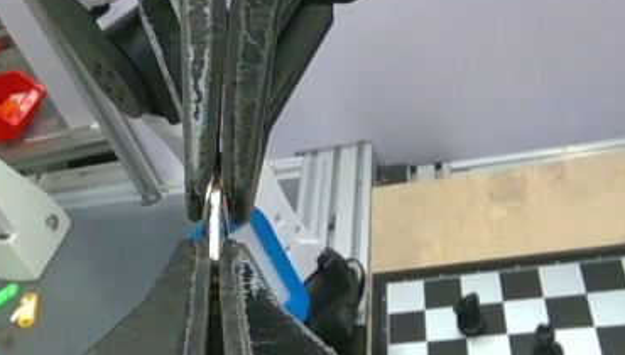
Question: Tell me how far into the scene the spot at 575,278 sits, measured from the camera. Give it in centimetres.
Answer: 70.5

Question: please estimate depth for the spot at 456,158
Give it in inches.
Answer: 37.2

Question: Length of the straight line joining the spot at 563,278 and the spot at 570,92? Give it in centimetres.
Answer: 24.8

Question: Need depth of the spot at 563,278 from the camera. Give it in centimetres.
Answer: 70.9

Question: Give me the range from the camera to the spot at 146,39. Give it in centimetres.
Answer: 46.9

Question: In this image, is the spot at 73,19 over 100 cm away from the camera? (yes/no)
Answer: no

